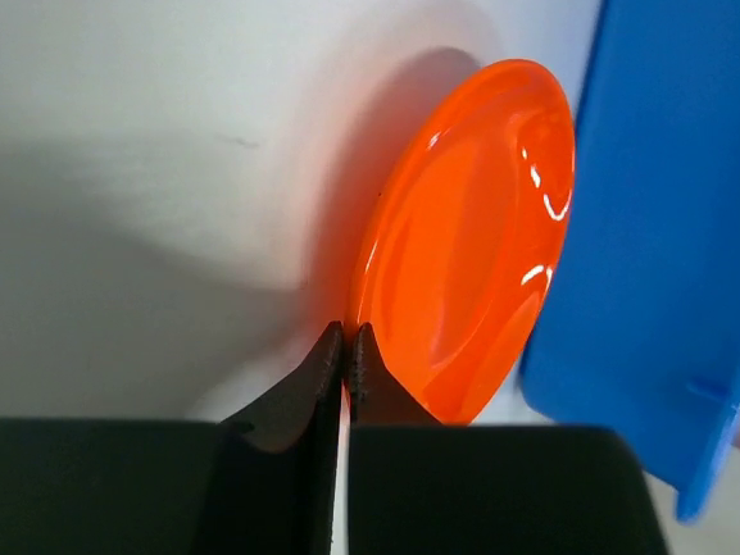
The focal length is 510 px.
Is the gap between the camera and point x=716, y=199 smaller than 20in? yes
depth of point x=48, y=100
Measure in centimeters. 7.7
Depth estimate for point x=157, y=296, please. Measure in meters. 0.105
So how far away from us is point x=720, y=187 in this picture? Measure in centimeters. 29.5
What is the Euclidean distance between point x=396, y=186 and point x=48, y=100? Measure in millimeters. 84
